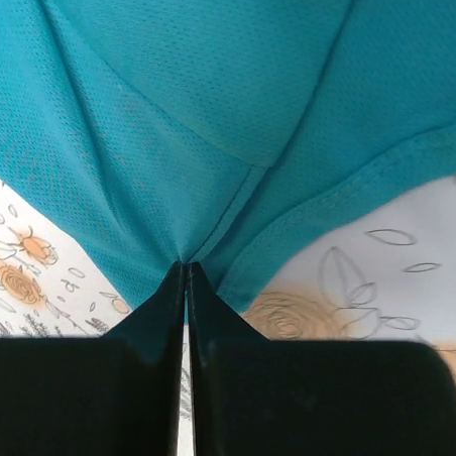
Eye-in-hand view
- Estimate the left/right move needed to align the gripper with the teal cloth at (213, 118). [inches] Return JSON. Use signs: + is right.
- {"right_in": 0.3}
- How far is it, along the gripper's heading, from the fingertips to the teal cloth? [inches] Return JSON.
- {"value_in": 0.7}
